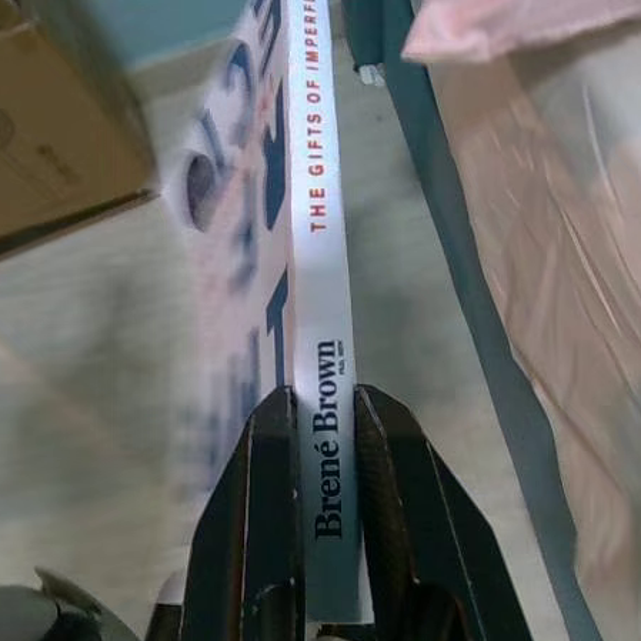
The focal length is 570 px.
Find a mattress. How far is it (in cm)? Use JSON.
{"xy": [591, 140], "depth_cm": 33.2}
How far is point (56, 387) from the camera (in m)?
0.853
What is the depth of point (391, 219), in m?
0.821
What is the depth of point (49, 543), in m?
0.783
